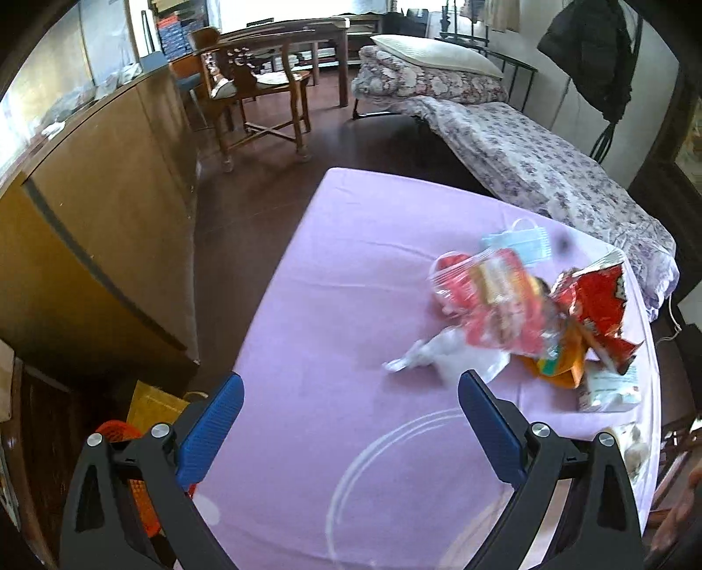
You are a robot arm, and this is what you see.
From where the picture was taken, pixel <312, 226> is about 26.5 centimetres away.
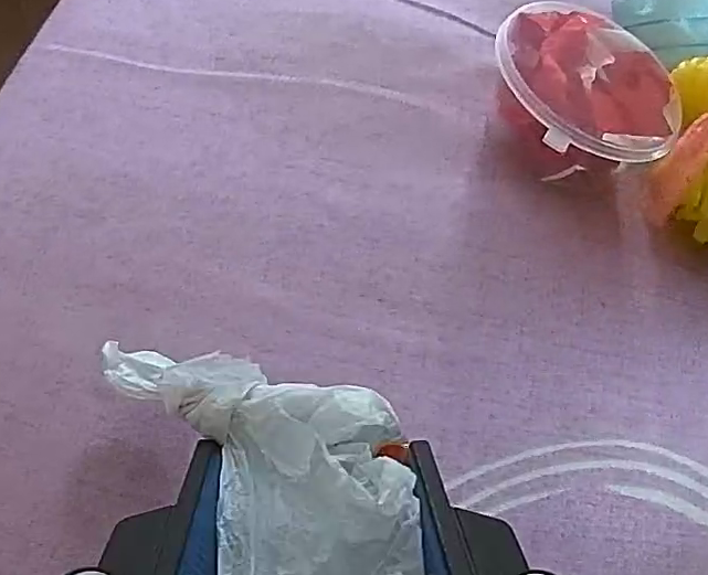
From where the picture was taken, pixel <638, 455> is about 15.4 centimetres away.
